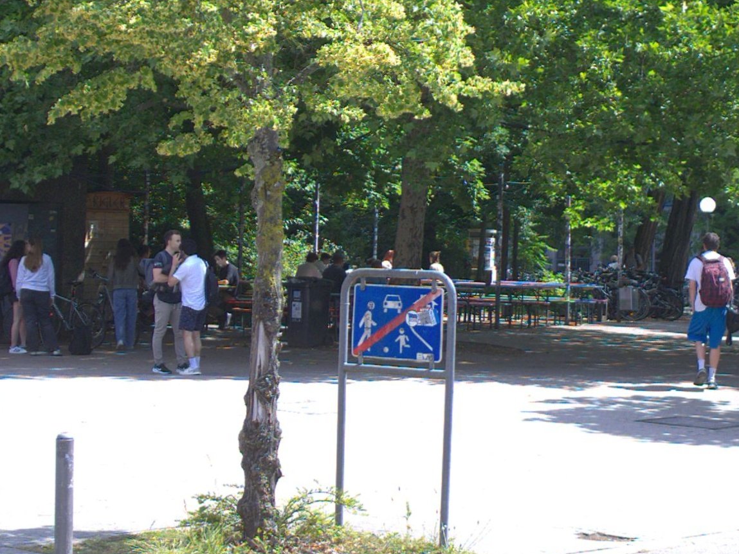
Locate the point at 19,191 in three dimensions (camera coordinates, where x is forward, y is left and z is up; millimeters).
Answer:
(35007, 5578, 1361)

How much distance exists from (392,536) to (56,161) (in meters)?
18.7

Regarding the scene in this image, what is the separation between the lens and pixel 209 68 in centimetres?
1081

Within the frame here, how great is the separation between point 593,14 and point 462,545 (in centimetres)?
1647

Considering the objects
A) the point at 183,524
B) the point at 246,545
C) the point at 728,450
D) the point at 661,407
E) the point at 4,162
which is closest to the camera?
the point at 246,545

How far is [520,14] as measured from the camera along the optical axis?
26.9 meters

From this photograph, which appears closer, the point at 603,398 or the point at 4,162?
the point at 603,398

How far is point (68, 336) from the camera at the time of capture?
31.7 m

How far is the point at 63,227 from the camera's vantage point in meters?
35.9

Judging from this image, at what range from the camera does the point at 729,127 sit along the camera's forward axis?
26.9 meters

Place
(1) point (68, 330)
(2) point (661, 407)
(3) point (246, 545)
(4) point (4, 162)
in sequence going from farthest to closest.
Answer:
(4) point (4, 162), (1) point (68, 330), (2) point (661, 407), (3) point (246, 545)

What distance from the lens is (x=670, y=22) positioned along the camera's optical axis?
28.4 m

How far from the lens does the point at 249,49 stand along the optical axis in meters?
10.8

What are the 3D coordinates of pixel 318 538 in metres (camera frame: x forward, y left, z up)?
(12.37, 0.29, -1.46)

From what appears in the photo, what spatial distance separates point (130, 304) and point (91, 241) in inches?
128

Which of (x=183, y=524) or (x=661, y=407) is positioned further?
(x=661, y=407)

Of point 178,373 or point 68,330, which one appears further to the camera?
point 68,330

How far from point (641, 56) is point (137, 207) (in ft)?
43.6

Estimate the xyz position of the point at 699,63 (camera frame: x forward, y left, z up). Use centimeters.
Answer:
(2705, -403, 259)

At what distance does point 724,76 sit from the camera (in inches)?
1054

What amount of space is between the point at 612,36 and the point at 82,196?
12095 mm

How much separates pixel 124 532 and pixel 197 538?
44 cm

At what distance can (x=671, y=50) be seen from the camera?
27162 mm
